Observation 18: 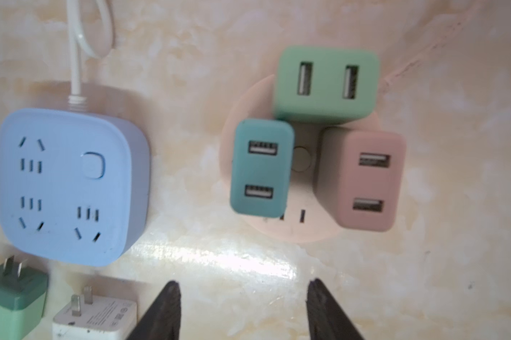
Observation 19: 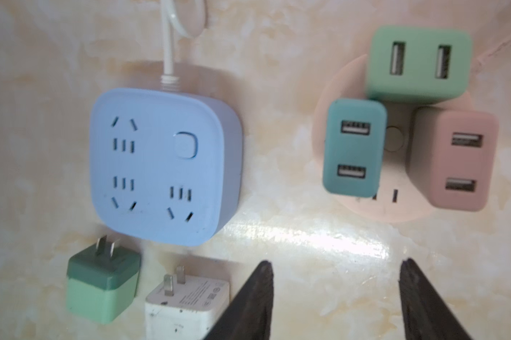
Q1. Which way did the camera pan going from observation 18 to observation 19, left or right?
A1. Left

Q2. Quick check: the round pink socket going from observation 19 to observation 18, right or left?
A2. Left

